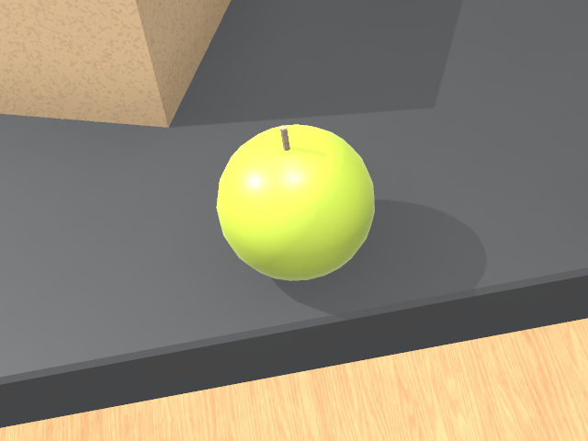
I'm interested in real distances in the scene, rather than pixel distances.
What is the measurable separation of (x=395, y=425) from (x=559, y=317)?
757 millimetres

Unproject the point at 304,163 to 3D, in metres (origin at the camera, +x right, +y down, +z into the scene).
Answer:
(0.004, -0.020, 0.415)

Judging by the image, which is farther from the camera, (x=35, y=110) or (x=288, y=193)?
(x=35, y=110)

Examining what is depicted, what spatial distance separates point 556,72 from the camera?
1.702 ft

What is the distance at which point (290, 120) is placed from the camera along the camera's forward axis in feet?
1.697

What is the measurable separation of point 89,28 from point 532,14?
0.692 ft

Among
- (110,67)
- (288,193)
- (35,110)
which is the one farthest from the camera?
(35,110)

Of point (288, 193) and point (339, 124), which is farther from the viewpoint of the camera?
point (339, 124)

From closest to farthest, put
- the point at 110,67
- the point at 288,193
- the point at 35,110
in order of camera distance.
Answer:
the point at 288,193
the point at 110,67
the point at 35,110

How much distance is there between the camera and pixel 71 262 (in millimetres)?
471

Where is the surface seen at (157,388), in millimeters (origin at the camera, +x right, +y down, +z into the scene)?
(-53, 65, 447)

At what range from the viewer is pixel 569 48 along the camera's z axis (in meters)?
0.530

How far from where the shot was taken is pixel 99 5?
0.482 meters

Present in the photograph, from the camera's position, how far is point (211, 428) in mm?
1213

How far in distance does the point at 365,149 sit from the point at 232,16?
126 mm

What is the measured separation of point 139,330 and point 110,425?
32.34 inches

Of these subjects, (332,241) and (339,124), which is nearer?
(332,241)

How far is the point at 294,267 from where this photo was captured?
422mm

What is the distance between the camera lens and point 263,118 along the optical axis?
20.51 inches

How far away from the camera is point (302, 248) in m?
0.415

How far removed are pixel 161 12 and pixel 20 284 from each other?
0.438ft

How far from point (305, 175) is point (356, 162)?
2.4 cm

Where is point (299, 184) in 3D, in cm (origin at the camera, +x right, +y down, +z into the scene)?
(0.2, -1.3, 41.1)
